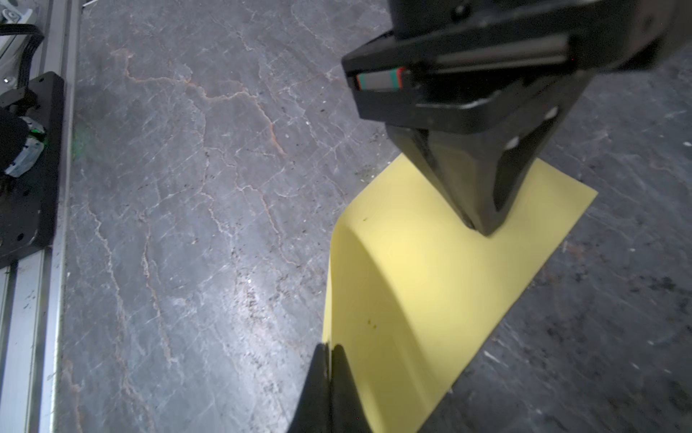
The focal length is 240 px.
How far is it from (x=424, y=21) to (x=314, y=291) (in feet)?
0.417

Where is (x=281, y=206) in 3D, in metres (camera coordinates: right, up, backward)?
(-0.035, 0.007, -0.169)

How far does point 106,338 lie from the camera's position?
159 millimetres

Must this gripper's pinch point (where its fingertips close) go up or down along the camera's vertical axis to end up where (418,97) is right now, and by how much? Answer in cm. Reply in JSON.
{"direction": "up", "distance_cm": 8.9}

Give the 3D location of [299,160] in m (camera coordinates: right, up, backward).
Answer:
(-0.024, 0.039, -0.180)

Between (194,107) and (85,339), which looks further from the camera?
(194,107)

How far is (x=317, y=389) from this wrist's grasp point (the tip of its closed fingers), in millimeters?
26

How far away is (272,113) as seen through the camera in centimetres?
20.1

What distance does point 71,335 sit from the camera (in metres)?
0.163

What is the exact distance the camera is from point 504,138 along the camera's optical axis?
0.257 ft

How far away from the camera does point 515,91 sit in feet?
0.229

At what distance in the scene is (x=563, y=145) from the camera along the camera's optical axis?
0.150 m

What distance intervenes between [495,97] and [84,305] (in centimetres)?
25.8

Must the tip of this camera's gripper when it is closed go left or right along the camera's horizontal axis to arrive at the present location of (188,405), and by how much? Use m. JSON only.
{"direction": "left", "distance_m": 0.080}

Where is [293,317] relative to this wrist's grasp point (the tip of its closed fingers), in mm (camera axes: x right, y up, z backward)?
(-22, -5, -49)

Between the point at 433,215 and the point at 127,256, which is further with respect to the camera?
the point at 127,256

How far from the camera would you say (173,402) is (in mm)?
138

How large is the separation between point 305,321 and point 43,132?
0.976 ft

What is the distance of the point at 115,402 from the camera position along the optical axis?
14.4 cm

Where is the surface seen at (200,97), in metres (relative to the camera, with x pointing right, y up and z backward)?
(-0.120, 0.102, -0.223)

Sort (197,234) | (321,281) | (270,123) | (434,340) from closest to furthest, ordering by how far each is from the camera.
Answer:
(434,340)
(321,281)
(197,234)
(270,123)

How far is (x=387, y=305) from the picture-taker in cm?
13.6

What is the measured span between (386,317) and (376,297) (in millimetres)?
11

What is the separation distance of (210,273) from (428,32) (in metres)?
0.166

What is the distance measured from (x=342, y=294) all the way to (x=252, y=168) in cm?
11.1

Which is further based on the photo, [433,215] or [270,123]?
[270,123]

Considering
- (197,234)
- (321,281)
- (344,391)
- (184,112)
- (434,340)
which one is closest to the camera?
(344,391)
